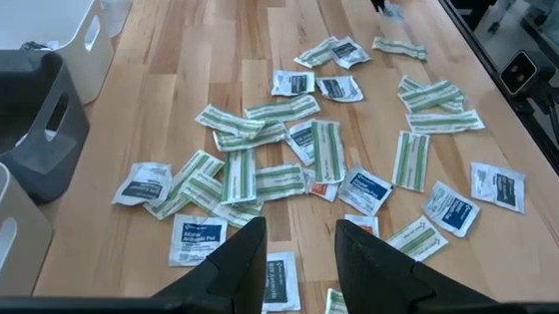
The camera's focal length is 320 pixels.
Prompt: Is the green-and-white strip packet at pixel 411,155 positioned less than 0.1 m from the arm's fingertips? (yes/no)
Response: no

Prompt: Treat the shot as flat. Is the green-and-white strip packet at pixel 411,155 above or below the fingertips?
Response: above

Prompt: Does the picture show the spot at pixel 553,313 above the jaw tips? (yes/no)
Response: no

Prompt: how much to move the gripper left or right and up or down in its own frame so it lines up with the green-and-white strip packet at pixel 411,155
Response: right 14.3 cm, down 4.2 cm

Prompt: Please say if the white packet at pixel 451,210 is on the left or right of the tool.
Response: right

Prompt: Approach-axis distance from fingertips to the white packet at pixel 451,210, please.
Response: 20.6 cm

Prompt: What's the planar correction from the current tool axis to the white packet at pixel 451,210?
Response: right 16.9 cm, down 8.6 cm

